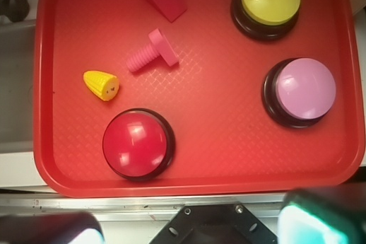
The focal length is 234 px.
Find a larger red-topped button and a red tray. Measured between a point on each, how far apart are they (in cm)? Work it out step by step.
Larger red-topped button: pixel (136, 144), depth ~ 25.6 cm
Red tray: pixel (213, 161), depth ~ 29.0 cm
Difference in the image plane ~ 8.9 cm
Depth difference = 29.0 - 25.6 = 3.4 cm
Straight-line distance = sqrt(difference in the image plane**2 + depth difference**2) = sqrt(8.9**2 + 3.4**2) = 9.5 cm
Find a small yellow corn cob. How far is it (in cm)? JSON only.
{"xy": [101, 85], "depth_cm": 26.1}
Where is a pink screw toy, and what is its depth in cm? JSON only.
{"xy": [152, 50], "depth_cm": 26.9}
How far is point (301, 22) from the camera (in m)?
0.30
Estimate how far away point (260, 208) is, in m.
0.28
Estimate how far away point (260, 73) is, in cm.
29.6
